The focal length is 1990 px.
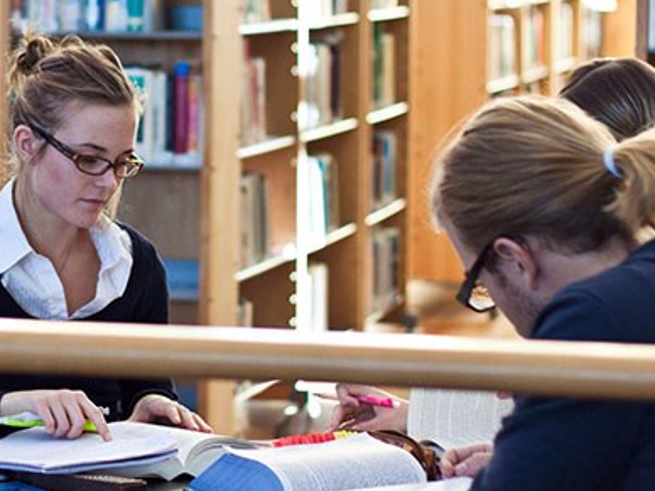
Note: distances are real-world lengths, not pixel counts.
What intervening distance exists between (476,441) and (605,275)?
76 centimetres

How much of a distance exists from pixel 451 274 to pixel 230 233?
12.4 feet

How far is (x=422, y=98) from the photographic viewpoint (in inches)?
370

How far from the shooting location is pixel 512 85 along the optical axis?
9869 millimetres

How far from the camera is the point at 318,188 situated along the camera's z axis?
268 inches

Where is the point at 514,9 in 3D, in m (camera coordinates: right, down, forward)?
(0.93, -1.18, 10.03)

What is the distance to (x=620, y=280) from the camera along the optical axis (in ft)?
6.05

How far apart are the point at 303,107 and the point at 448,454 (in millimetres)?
4229

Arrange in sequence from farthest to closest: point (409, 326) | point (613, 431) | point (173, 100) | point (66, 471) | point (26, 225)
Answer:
point (409, 326) > point (173, 100) > point (26, 225) > point (66, 471) > point (613, 431)

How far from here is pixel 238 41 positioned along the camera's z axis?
19.1 feet

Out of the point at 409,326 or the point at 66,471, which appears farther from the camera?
the point at 409,326

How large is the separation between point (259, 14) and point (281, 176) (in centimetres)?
63

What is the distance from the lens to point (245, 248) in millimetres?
6100

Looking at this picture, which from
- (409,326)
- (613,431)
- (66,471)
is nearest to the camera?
(613,431)

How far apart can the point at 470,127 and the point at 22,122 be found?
1.19 meters

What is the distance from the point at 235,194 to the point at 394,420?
3205 mm

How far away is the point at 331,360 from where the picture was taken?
4.88ft

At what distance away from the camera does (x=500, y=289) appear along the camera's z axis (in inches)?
78.7

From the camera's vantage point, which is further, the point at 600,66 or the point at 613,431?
the point at 600,66

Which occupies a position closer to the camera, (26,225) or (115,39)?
(26,225)

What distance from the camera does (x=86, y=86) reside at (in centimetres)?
299

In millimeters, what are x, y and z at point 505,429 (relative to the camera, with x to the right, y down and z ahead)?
(160, 165, 1799)

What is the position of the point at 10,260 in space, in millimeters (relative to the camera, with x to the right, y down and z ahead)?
(-458, 22, 2870)
